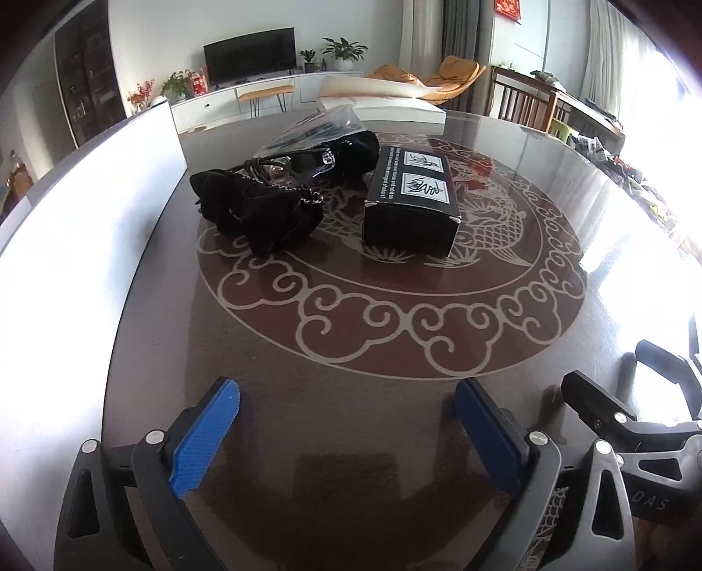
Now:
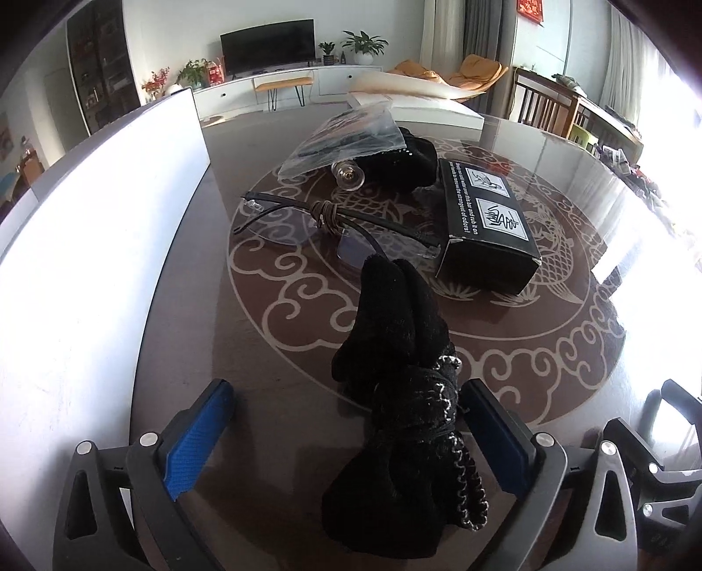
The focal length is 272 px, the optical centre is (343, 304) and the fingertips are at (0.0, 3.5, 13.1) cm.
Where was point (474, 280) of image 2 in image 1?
[404, 244]
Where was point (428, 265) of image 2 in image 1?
[363, 237]
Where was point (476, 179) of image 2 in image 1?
[411, 159]
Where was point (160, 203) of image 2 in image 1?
[135, 209]
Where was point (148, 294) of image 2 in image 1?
[121, 297]
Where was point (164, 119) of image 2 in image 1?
[143, 131]
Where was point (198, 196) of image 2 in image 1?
[174, 200]
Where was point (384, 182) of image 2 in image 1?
[333, 171]
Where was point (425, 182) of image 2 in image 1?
[369, 167]
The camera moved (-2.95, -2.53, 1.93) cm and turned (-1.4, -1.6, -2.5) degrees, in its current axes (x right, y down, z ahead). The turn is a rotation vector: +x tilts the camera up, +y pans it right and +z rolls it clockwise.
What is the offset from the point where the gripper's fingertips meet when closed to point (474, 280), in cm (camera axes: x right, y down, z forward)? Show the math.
In image 1: (404, 244)
Lens distortion: too large to triangulate
Depth by eye ≈ 14.0 cm
Right of the camera ≈ 7.3 cm
Down from the camera ≈ -1.3 cm
Offset = (right, down, depth) − fingertips = (7.3, -1.3, 14.0) − (0.0, 3.5, 13.1) = (7.3, -4.8, 0.9) cm
Would the fingertips close on that exact spot? no
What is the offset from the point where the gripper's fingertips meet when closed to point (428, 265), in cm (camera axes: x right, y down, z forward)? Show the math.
In image 1: (363, 237)
Lens distortion: small
Corrected for the turn = (363, 237) rotated by (1.4, 1.6, 2.5) degrees = (374, 231)
Parallax in x = 374 − 428 = -54 px
Pixels from centre = 374 − 343 = 31 px
Depth = (focal length × move right − pixels from centre × move ahead) ÷ parallax = (272 × (-2.95) − 31 × 1.93) ÷ (-54) = (-802.4 − 59.83) ÷ (-54) = -862.23 ÷ (-54) = 16.0 cm
Right of the camera ≈ 5.2 cm
Down from the camera ≈ -2.3 cm
Offset = (right, down, depth) − fingertips = (5.2, -2.3, 16.0) − (0.0, 3.5, 13.1) = (5.2, -5.8, 2.9) cm
Would the fingertips close on that exact spot? no
